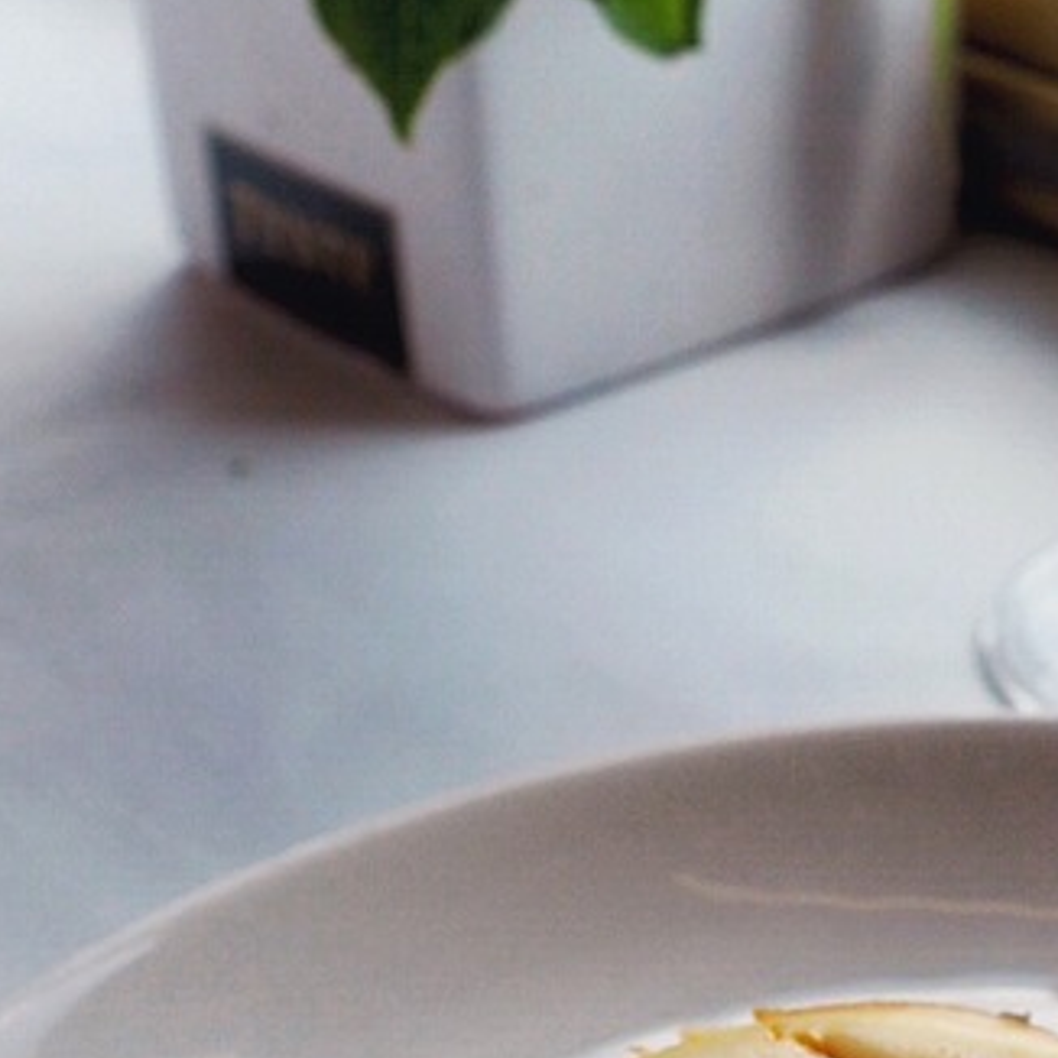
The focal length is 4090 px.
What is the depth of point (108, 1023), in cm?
40.3
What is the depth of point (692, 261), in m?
0.58
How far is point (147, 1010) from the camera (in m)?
0.41
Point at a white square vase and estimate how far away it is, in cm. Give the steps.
Position in the image: (582, 124)
Edges: (173, 196), (952, 60)
Size in the image = √((952 − 173)² + (196 − 60)²) = 791 px
True size ≈ 11.0 cm
Distance = focal length × true size ÷ size in the image = 4090 × 11.0 ÷ 791 = 56.9 cm
